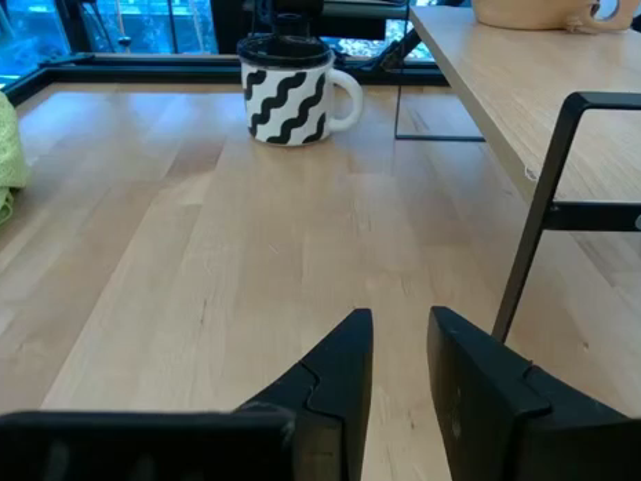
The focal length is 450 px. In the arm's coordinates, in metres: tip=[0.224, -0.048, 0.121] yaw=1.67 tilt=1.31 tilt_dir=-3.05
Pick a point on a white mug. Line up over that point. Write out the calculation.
White mug: pixel (288, 94)
Where the gripper would land: below the image
Offset right in the image ≈ -0.086 m
Offset up in the image ≈ 0.415 m
Image right, in the arm's axes = (cos(yaw), sin(yaw)) = (cos(1.67), sin(1.67)) = (-0.099, 0.995)
Image up, in the arm's axes = (-sin(yaw), cos(yaw)) = (-0.995, -0.099)
Move = offset right × image right + offset up × image up = -0.086 × (-0.099, 0.995) + 0.415 × (-0.995, -0.099) = (-0.404, -0.127) m
Goal = tip + move = (0.224, -0.048) + (-0.404, -0.127) = (-0.180, -0.175) m
Length of the move = √((-0.404)² + (-0.127)²) = 0.423 m
Lined up to begin with (within 0.02 m)? 0.423 ≥ 0.02, so no
